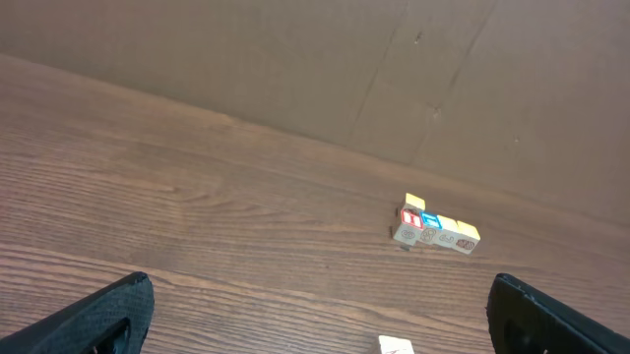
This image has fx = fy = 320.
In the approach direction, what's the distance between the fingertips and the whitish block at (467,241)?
The approach-axis offset between the TCP and the whitish block at (467,241) is 29.3 centimetres.
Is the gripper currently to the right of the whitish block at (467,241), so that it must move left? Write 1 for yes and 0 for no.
0
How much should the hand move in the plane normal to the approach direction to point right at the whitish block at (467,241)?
In the tool frame, pointing the fingers straight at the whitish block at (467,241) calls for a shift of 21.2 centimetres right and 20.5 centimetres down.
